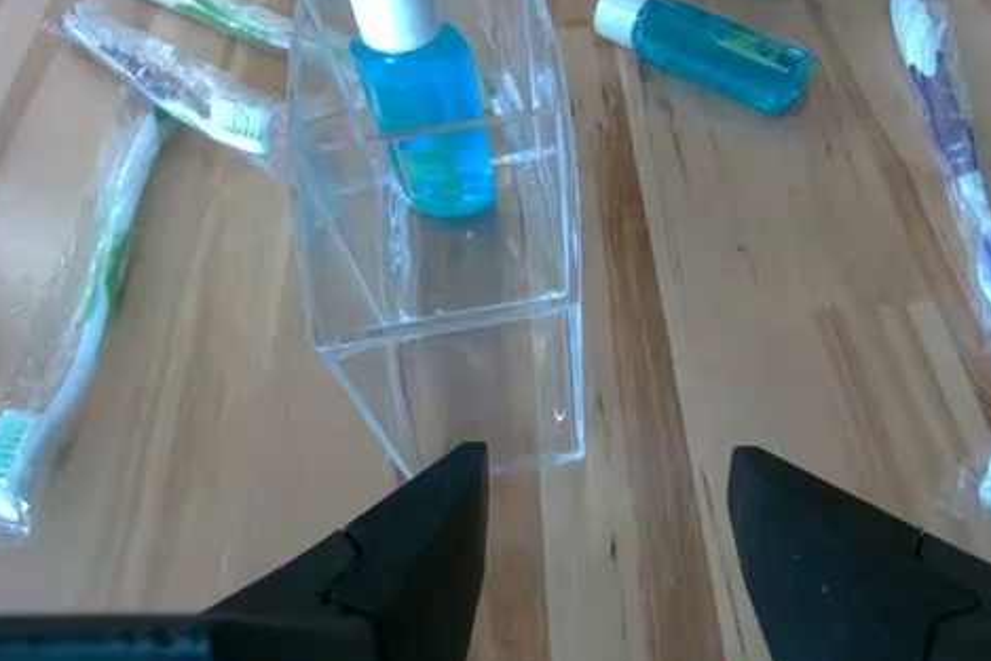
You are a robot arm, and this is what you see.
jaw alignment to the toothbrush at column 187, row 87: 162mm to the left and 68mm up
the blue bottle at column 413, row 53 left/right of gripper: left
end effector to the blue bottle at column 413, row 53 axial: 115mm
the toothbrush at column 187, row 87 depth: 276mm
